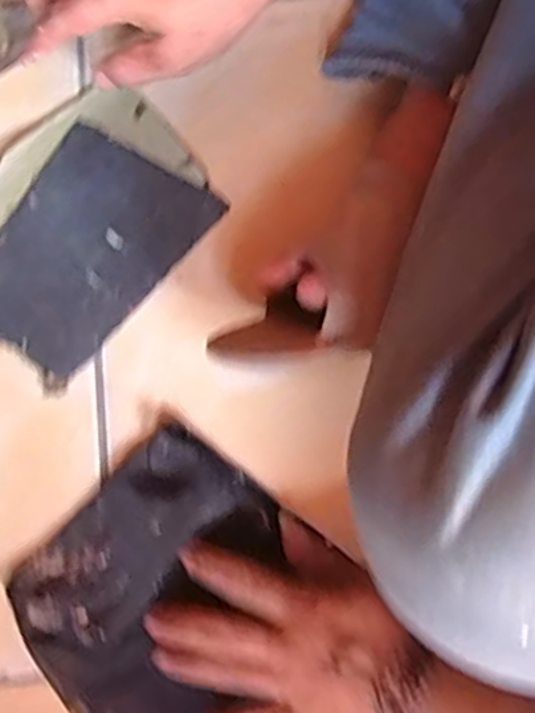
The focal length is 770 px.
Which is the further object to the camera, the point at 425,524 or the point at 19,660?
the point at 19,660

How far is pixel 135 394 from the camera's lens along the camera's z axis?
17.78 inches

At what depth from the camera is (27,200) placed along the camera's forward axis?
0.47 m

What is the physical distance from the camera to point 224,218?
1.527 feet

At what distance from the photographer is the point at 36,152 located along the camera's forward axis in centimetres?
46.9

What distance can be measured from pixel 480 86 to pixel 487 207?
0.08 metres

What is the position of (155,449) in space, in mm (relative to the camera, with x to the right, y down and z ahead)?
(-63, 52, 438)

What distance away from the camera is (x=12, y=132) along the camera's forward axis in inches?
18.70

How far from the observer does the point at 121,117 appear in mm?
476

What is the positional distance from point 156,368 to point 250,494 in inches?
3.57

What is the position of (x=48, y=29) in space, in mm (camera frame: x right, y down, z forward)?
(-119, -178, 410)

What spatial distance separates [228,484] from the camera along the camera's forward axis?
0.44 meters

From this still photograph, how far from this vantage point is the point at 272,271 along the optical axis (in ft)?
1.30

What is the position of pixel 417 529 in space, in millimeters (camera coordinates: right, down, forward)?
(47, 54, 243)

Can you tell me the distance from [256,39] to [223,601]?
34.1 cm

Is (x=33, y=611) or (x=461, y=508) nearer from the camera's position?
(x=461, y=508)

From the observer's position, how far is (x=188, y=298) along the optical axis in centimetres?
45.9

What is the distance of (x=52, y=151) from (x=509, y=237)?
11.89 inches

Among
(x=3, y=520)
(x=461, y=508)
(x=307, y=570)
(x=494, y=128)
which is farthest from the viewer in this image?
(x=3, y=520)

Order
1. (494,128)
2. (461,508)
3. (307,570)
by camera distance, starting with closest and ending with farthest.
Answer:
(461,508), (494,128), (307,570)

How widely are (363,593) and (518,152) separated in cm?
21.9

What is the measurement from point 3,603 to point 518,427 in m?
0.33

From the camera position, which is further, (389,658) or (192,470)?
(192,470)
